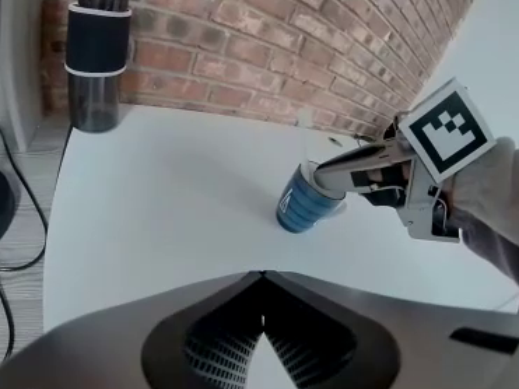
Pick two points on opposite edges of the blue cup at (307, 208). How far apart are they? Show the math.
True size ~ 6.5 cm
Edges: (283, 191), (322, 218)
Size in the image = sqrt((322 - 283)**2 + (218 - 191)**2) = 47 px
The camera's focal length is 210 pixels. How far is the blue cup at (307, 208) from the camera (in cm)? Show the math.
Depth = focal length * true size / size in the image = 210 * 6.5 / 47 = 29.0 cm
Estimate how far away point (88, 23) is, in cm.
18.4
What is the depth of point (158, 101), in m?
0.424
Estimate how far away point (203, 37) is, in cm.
37.4
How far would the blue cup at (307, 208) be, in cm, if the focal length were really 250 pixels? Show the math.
Depth = focal length * true size / size in the image = 250 * 6.5 / 47 = 34.6 cm
